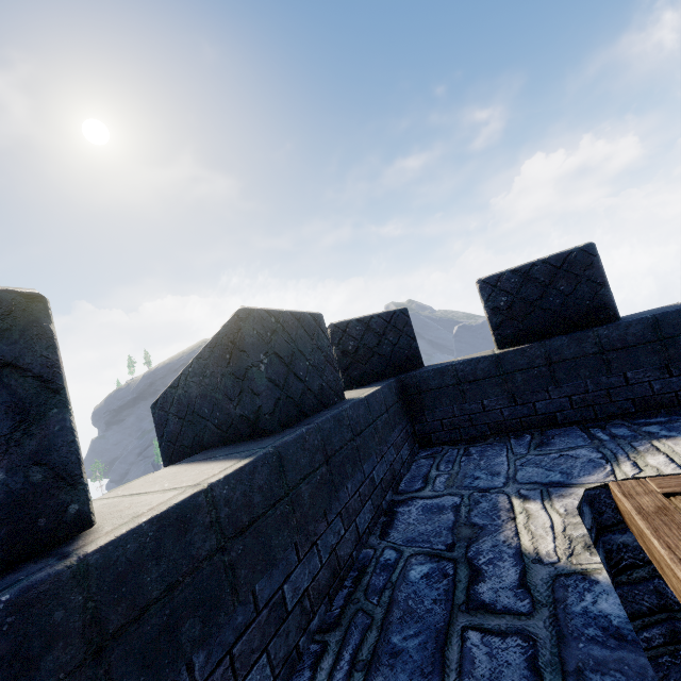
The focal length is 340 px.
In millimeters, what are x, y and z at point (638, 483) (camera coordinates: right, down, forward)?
(2078, 997, 2371)

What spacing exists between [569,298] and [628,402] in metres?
1.31

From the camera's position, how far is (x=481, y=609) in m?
1.73

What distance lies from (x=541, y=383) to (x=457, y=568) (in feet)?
8.90

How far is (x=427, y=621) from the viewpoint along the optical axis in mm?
1740

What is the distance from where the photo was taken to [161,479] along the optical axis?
1.94 metres

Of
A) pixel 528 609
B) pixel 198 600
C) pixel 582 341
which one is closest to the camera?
pixel 198 600

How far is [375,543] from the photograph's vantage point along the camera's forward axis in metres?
2.61

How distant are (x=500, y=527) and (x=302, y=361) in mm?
1965

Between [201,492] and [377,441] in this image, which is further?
[377,441]

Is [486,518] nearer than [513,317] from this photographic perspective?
Yes

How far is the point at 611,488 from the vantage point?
2.46m

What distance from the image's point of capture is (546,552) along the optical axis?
200 centimetres

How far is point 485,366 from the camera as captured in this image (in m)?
4.26

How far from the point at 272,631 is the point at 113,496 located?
3.55 feet

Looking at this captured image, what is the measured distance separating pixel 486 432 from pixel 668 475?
192cm

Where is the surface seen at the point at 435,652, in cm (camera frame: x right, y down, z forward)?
(43, 143, 155)

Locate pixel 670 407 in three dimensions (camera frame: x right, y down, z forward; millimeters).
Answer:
(3464, 697, 3570)

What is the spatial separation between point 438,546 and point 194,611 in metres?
1.67

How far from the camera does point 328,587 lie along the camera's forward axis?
2074mm

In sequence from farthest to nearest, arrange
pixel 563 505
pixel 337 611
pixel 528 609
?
1. pixel 563 505
2. pixel 337 611
3. pixel 528 609

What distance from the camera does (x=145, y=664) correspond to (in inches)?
43.8

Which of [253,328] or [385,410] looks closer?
[253,328]
